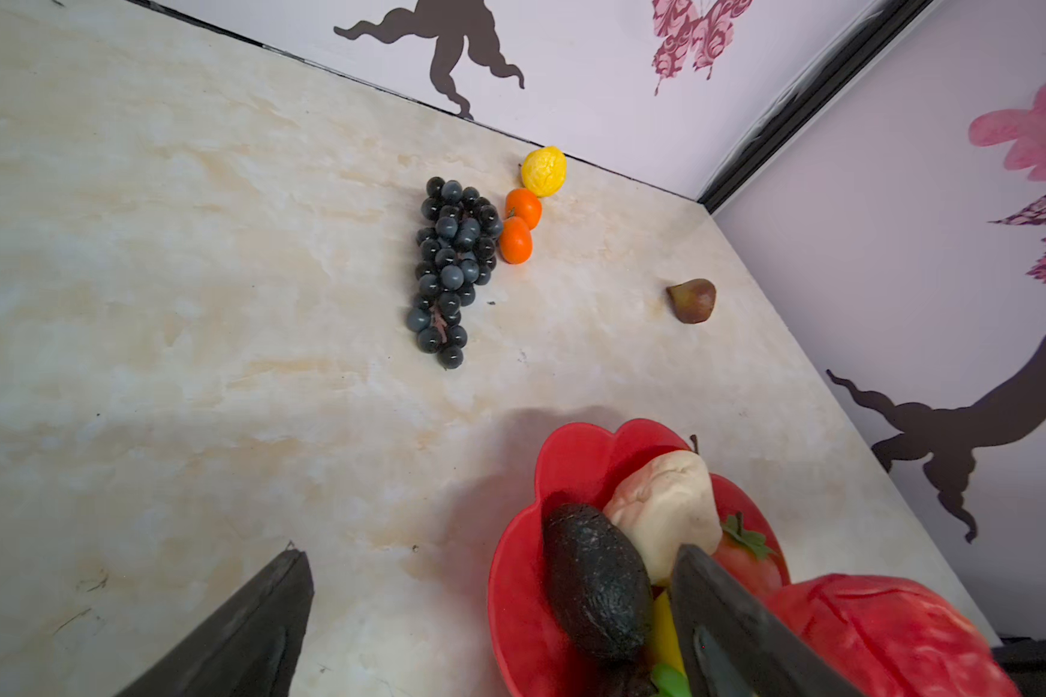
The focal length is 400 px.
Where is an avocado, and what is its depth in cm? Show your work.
Pixel: (598, 588)
Edge pixels: (546, 584), (648, 579)
Size in pixels = √((648 − 546)² + (584 − 579)²) = 102 px
Real size ≈ 5.8 cm
Depth = focal length × real size ÷ size in pixels = 400 × 5.8 ÷ 102 = 22.7 cm
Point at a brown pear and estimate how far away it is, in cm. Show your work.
Pixel: (694, 296)
Edge pixels: (688, 280), (701, 321)
Size in pixels = √((701 − 688)² + (321 − 280)²) = 43 px
Real size ≈ 5.0 cm
Depth = focal length × real size ÷ size in pixels = 400 × 5.0 ÷ 43 = 46.5 cm
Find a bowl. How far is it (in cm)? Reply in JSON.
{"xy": [586, 458], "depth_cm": 28.2}
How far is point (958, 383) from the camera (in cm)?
54.4
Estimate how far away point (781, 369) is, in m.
0.575
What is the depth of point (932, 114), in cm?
57.1
